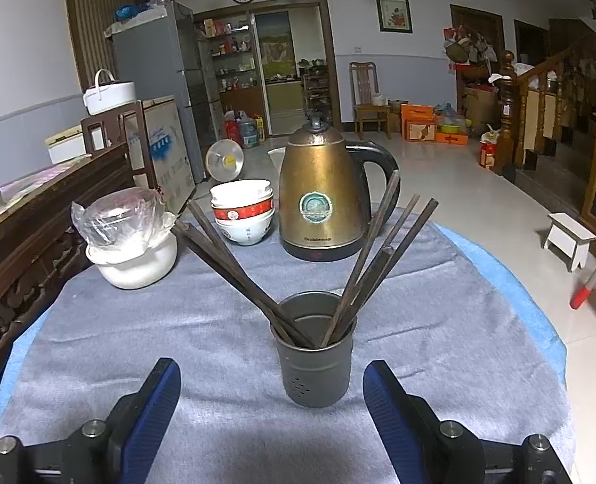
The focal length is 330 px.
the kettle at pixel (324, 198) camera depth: 0.513 metres
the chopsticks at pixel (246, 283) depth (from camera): 0.266 metres
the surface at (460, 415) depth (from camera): 0.281 metres
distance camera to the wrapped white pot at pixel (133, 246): 0.484 metres
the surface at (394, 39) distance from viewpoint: 3.854 metres
